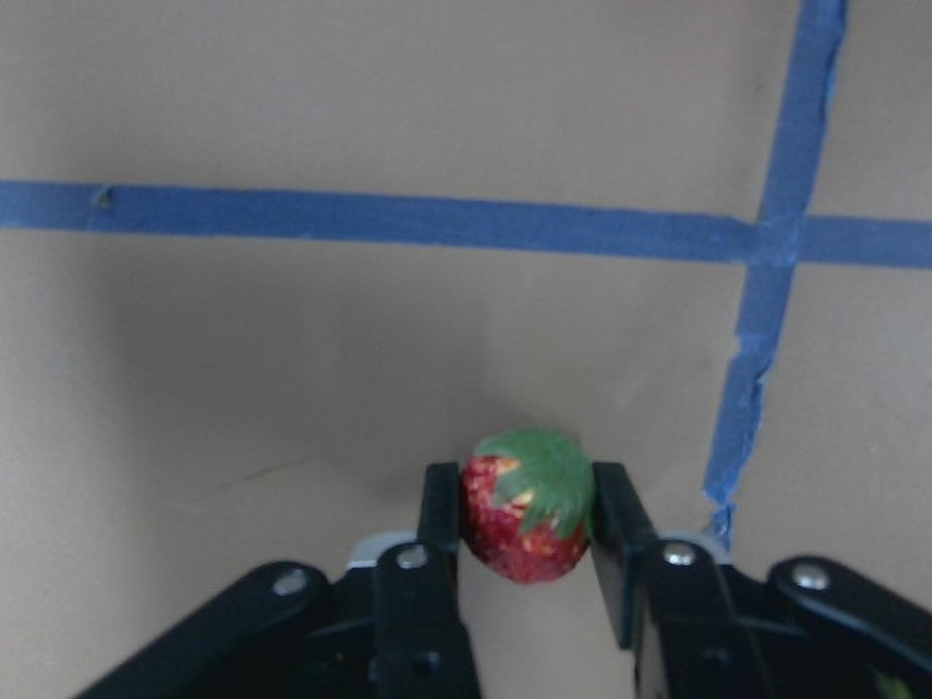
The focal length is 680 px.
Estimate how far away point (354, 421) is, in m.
0.15
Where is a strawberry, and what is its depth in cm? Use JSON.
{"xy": [529, 484], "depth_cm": 13.5}
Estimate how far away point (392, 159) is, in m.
0.13
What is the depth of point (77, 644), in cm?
18.2
